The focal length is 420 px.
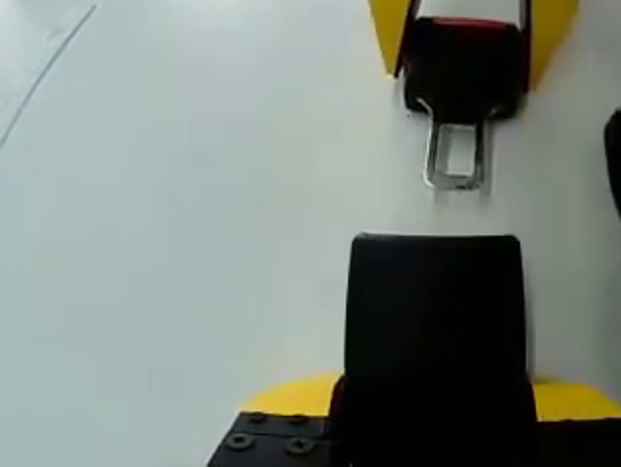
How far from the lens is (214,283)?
0.167m

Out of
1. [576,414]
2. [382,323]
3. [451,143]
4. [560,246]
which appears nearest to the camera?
[576,414]

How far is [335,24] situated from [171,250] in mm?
149

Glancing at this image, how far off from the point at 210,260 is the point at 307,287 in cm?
4.4

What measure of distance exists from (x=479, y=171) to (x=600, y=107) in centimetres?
7.3

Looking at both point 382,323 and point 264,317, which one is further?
point 264,317

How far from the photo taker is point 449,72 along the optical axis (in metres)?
0.160

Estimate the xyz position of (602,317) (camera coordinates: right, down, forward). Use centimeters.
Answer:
(9.9, 3.3, 12.0)

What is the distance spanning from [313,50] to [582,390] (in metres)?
0.199

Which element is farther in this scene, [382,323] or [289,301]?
[289,301]

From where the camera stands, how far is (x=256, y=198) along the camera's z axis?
0.586 feet

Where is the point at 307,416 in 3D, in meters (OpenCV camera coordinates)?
(-0.003, 0.042, 0.092)

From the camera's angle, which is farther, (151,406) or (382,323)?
(151,406)

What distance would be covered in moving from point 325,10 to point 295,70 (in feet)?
0.172

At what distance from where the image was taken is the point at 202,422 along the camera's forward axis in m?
0.145

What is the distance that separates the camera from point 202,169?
0.635 feet

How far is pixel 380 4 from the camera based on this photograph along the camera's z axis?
15.6cm

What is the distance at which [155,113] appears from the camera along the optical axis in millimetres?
222

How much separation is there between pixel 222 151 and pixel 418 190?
0.094 meters

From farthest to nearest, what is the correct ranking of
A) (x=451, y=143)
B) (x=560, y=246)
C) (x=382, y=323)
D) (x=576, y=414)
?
(x=451, y=143), (x=560, y=246), (x=382, y=323), (x=576, y=414)

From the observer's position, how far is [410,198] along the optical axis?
16.0cm

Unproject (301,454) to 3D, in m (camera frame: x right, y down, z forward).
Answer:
(-0.005, 0.045, 0.078)

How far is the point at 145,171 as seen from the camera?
0.204 metres
